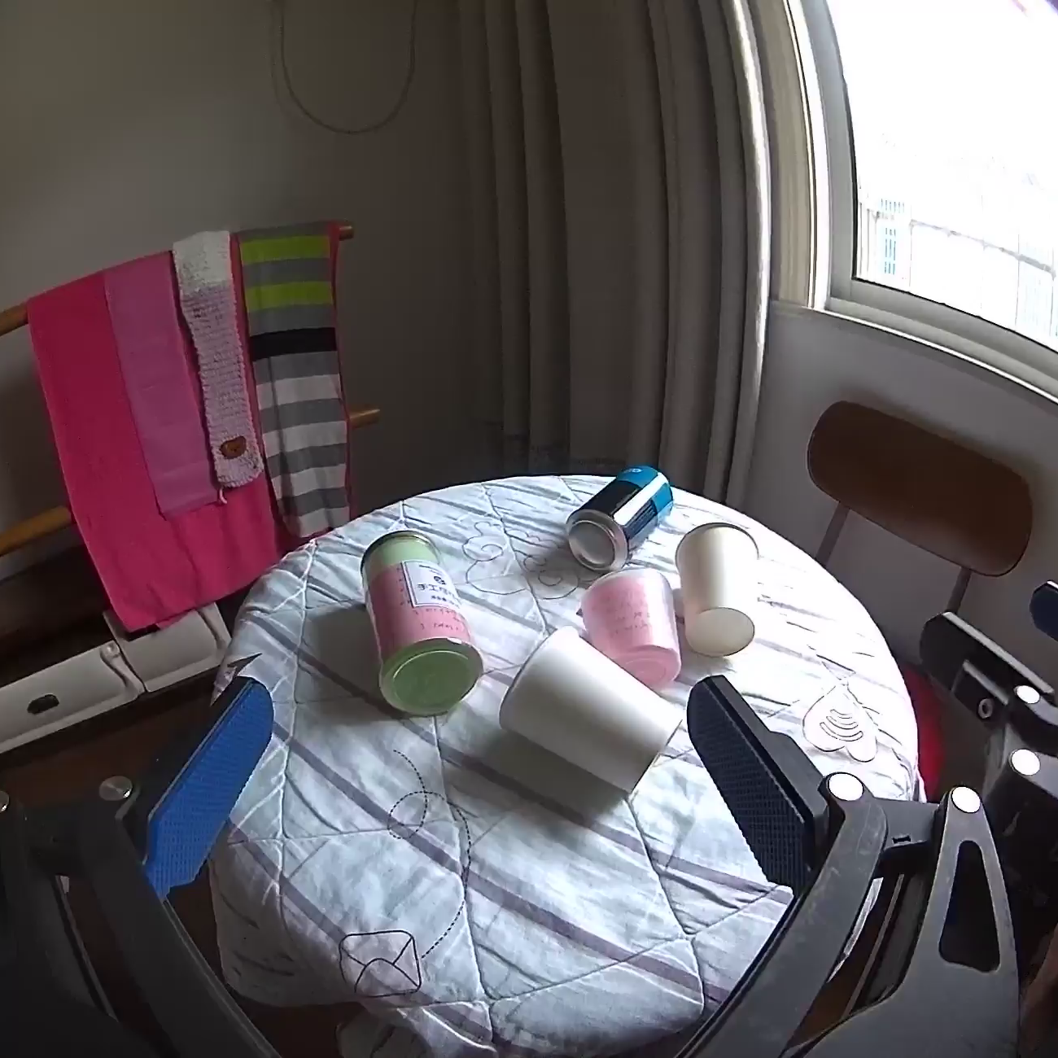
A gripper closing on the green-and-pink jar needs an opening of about 5.8cm.
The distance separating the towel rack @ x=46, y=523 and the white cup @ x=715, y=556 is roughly 118.9cm.
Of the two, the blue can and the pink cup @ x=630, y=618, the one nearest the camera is the pink cup.
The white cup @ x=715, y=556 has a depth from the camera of 34.8cm.
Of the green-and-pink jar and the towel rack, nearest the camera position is the green-and-pink jar.
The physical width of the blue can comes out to 5.9cm.
